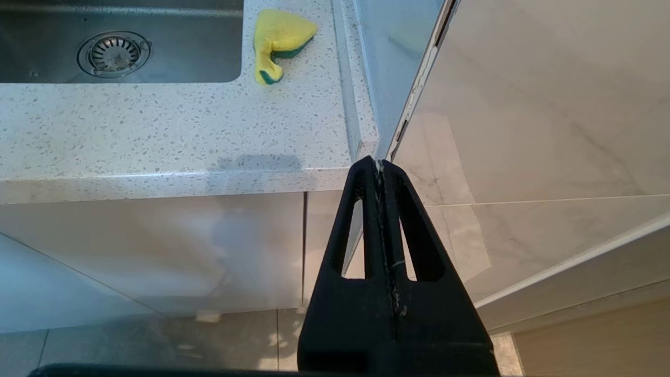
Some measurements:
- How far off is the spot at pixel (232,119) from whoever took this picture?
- The estimated depth of the spot at pixel (232,119) from the camera is 315 millimeters.
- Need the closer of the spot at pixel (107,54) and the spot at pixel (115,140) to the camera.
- In this photo, of the spot at pixel (107,54) and the spot at pixel (115,140), the one closer to the camera is the spot at pixel (115,140).
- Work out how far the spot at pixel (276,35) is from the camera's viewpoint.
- The camera is separated from the spot at pixel (276,35) by 338 millimeters.
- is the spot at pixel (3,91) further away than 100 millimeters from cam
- yep
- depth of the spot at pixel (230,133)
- Relative to the camera, the spot at pixel (230,133) sits at a depth of 308 millimeters.
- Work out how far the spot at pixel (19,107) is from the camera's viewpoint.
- The camera is separated from the spot at pixel (19,107) by 305 millimeters.
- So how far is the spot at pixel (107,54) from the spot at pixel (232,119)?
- The spot at pixel (107,54) and the spot at pixel (232,119) are 452 millimeters apart.
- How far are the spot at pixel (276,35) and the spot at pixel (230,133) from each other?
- Measured in 3D, the distance from the spot at pixel (276,35) to the spot at pixel (230,133) is 106 millimeters.
